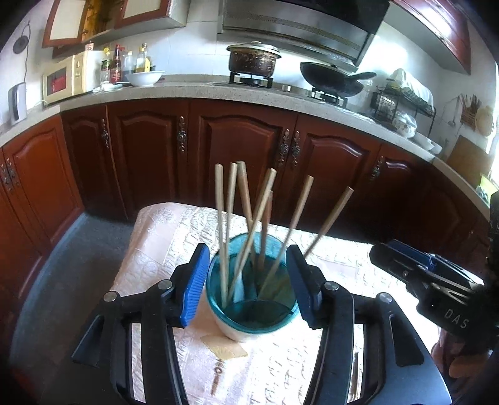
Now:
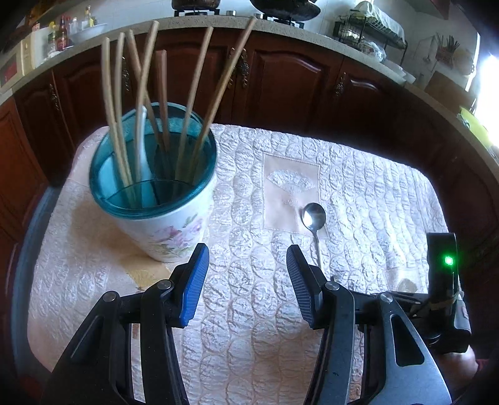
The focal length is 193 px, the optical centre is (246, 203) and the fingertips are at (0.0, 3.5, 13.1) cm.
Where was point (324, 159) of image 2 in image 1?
[362, 261]
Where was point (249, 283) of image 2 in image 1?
[302, 359]
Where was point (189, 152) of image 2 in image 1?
[277, 276]
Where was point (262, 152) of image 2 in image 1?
[317, 257]
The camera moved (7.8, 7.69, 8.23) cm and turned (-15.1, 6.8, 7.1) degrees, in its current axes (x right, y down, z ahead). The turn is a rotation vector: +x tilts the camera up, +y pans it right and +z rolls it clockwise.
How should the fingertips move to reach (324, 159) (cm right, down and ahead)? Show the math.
In image 1: (362, 261)
Lens distortion: too large to triangulate
Depth ≈ 31.0 cm
Right of the camera ≈ 13.5 cm
Down from the camera ≈ -7.8 cm
Offset = (right, down, depth) - fingertips = (13.5, -7.8, 31.0) - (0.0, 3.5, 13.1) = (13.5, -11.3, 17.9) cm
Would the fingertips close on that exact spot? no
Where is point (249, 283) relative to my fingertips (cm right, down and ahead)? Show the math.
In image 1: (302, 359)
Lens distortion: too large to triangulate
Depth ≈ 20.3 cm
Right of the camera ≈ 0.4 cm
Down from the camera ≈ 9.0 cm
Offset = (right, down, depth) - fingertips = (0.4, 9.0, 20.3) - (0.0, 3.5, 13.1) = (0.4, 5.5, 7.2) cm
Would the fingertips close on that exact spot? no
